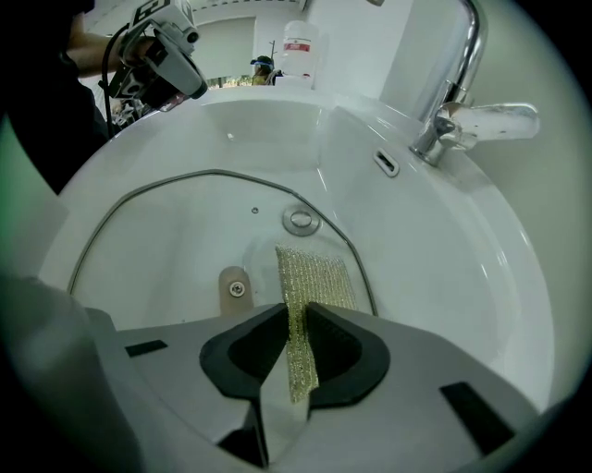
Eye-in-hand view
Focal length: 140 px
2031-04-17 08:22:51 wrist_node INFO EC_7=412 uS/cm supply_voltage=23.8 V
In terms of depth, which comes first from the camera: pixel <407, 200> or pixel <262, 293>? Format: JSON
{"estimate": "pixel <407, 200>"}
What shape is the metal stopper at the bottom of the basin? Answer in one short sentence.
The metal stopper is round.
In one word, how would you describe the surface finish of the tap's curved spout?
Shiny
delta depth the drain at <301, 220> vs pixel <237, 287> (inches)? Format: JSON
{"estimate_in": 3.3}
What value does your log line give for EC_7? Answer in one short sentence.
EC_7 is 412 uS/cm.
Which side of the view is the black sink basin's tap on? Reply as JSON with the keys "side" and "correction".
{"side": "right", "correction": "The basin is white, not black."}
